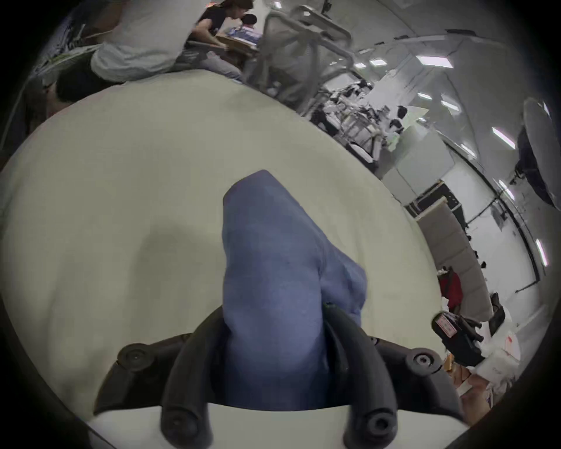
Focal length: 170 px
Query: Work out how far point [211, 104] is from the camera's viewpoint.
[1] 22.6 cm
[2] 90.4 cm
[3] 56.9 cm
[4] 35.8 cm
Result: 4
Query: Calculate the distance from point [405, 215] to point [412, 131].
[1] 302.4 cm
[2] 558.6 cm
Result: 1
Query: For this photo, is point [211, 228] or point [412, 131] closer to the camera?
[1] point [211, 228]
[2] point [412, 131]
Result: 1
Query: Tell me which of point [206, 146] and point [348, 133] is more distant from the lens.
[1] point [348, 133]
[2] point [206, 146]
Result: 1
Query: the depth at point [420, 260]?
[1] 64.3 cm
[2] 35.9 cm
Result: 1
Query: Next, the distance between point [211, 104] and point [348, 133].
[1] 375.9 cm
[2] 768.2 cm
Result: 1
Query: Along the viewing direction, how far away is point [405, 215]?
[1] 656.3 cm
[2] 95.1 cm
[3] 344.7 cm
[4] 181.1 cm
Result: 2
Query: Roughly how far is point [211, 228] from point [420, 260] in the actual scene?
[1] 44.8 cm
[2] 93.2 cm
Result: 2
